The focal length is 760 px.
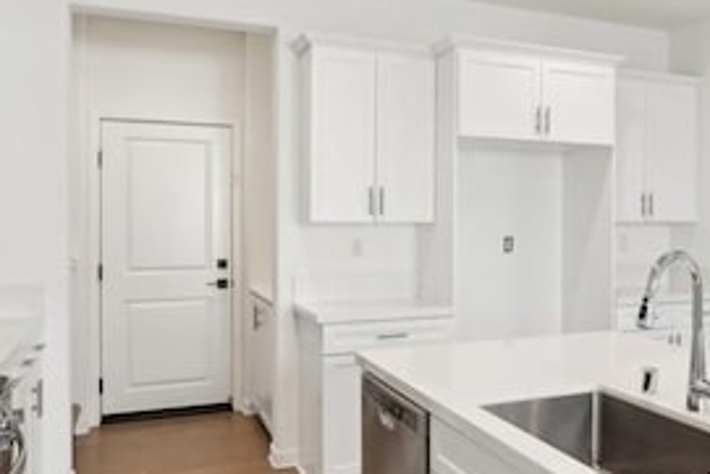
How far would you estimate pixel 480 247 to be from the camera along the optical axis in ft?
16.0

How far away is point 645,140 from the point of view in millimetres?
4677

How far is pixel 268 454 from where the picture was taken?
186 inches

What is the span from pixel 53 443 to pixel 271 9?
8.10ft

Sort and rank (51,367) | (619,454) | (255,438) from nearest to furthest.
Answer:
(619,454) < (51,367) < (255,438)

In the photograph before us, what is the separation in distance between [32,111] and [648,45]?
12.5 feet

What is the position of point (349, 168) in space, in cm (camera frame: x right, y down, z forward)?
(1, -37, 423)

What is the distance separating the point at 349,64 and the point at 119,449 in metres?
2.73

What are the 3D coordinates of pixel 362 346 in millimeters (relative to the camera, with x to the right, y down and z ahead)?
(73, 544, 3903)

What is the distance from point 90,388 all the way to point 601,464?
14.2 ft

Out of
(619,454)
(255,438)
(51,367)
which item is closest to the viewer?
(619,454)

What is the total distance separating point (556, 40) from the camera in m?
4.91

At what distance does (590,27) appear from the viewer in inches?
196

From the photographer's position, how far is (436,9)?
4.65 metres

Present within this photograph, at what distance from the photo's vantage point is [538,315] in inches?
196

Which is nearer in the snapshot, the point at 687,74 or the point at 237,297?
the point at 687,74

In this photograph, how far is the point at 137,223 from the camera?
580 cm

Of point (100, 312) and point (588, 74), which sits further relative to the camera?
point (100, 312)

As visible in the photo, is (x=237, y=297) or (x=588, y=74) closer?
(x=588, y=74)

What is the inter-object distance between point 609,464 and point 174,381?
4329 mm

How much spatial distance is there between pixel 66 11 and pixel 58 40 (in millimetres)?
151

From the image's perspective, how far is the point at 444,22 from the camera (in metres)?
4.67

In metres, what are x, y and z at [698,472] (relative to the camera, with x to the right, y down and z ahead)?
(0.80, 0.56, 1.66)
